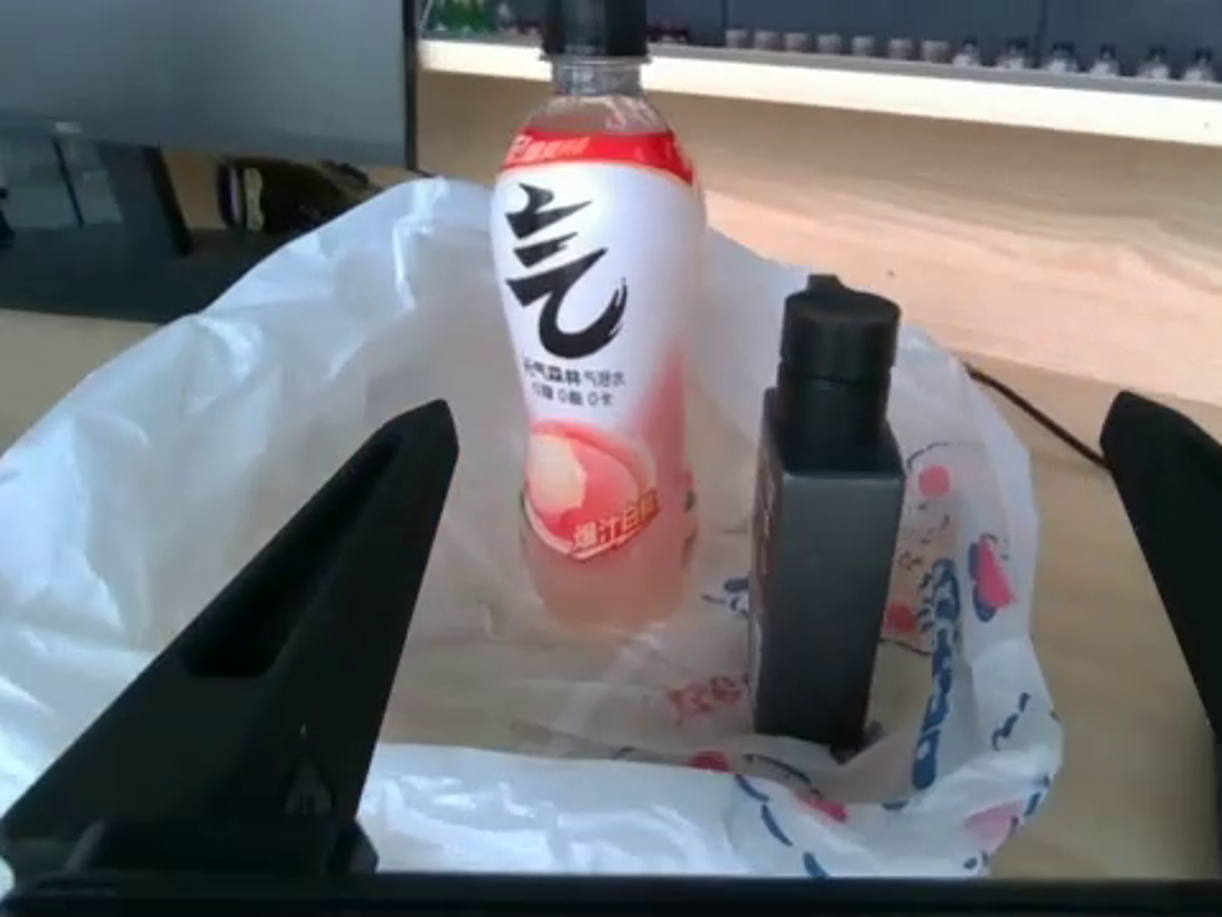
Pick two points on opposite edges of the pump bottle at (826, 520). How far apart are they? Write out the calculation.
Physical size ≈ 14.3 cm
Edges: (810, 740), (845, 286)
Apparent size = √((845 − 810)² + (740 − 286)²) = 455 px
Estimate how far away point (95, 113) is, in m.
0.576
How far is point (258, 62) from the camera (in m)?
0.537
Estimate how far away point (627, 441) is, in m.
0.278
